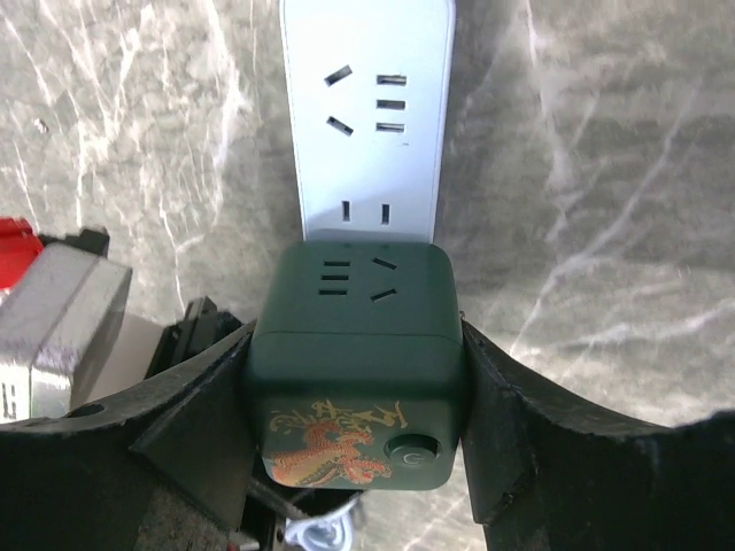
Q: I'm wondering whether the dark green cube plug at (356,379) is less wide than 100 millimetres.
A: Yep.
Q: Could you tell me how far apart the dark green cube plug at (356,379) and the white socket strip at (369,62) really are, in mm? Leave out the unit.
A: 80
